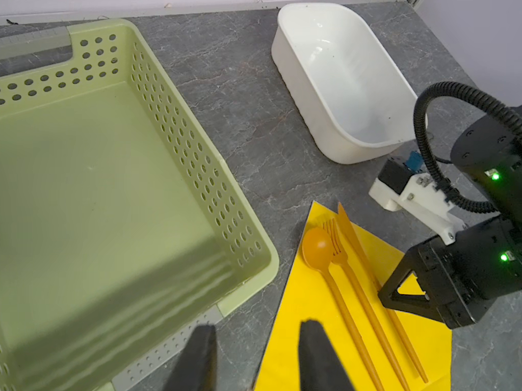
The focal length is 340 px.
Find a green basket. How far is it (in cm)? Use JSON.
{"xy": [94, 239], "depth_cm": 33.0}
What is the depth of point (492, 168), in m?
0.23
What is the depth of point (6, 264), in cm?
29.8
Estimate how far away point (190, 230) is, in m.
0.36
